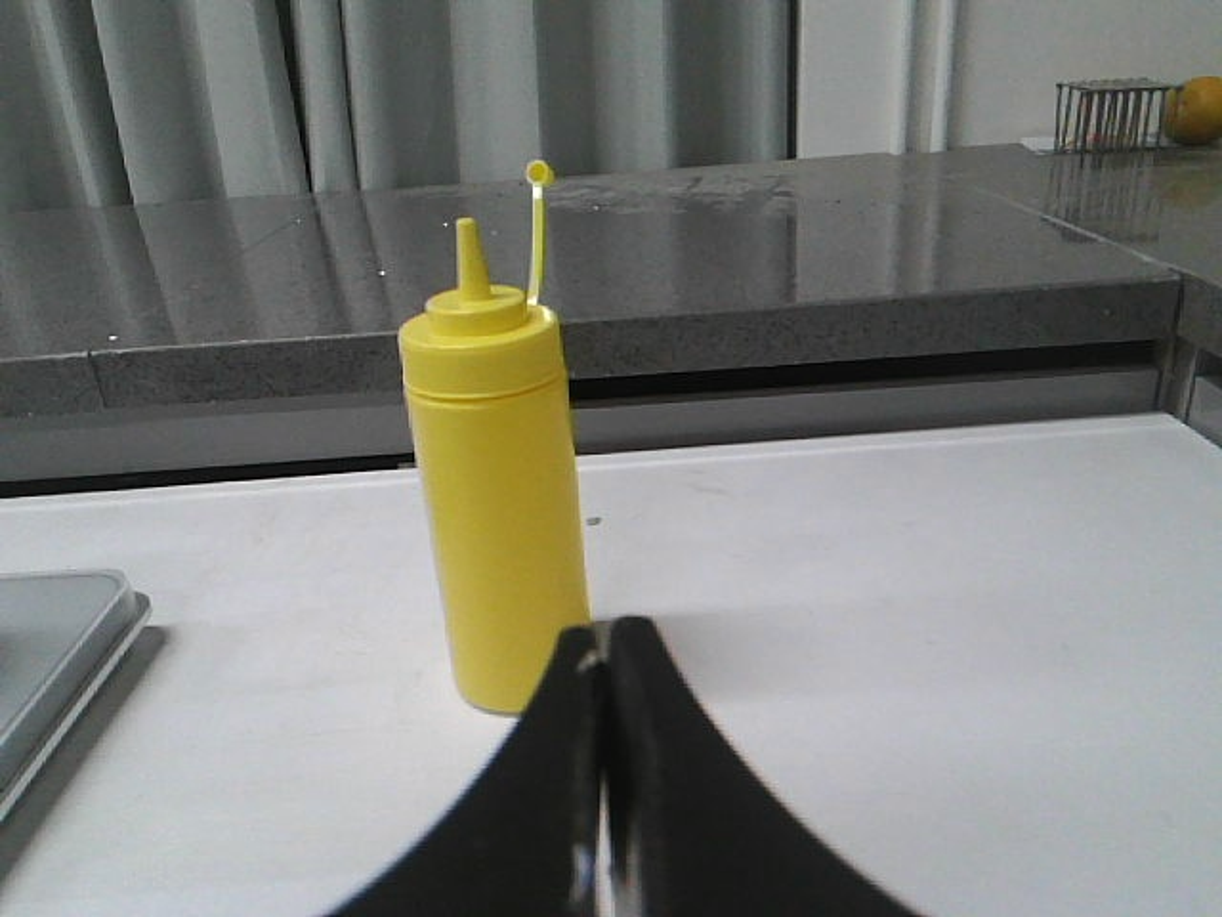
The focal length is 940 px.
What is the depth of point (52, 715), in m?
0.384
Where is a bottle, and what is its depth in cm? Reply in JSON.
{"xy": [485, 381], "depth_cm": 33.4}
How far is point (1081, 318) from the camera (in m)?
0.581
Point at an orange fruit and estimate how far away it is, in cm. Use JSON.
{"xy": [1194, 106], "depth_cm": 97.5}
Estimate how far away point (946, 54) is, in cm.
105.9
